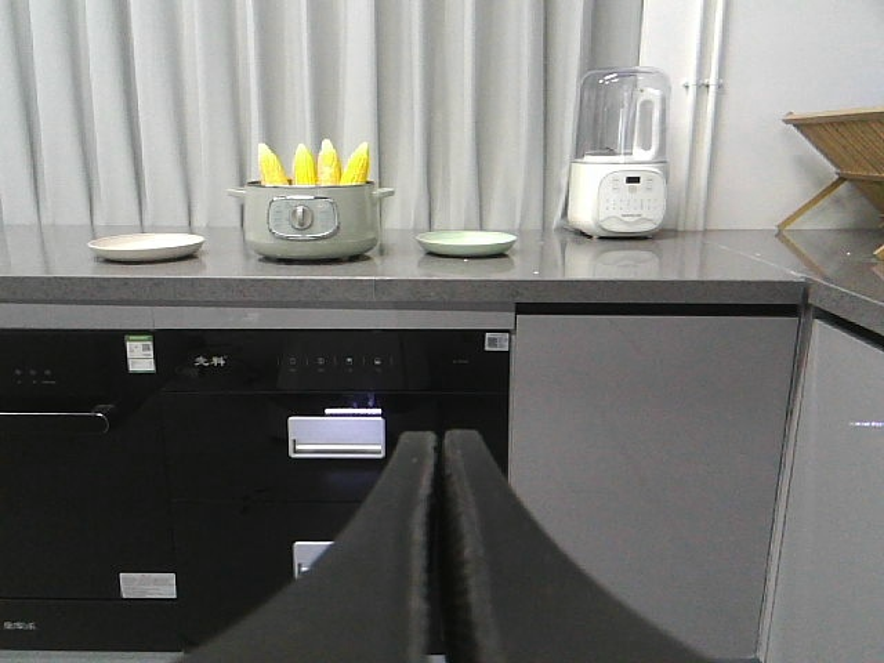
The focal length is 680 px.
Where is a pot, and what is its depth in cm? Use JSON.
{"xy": [310, 220], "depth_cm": 125.2}
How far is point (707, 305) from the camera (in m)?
1.116
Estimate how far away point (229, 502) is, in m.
1.238
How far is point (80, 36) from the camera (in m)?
1.645
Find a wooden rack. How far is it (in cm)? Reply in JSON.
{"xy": [841, 165], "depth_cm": 157.4}
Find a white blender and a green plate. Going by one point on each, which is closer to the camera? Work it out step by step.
White blender: pixel (619, 156), depth: about 152.1 cm
Green plate: pixel (468, 243), depth: about 133.7 cm
Comparison: 133.7 < 152.1
Closer to the camera: green plate
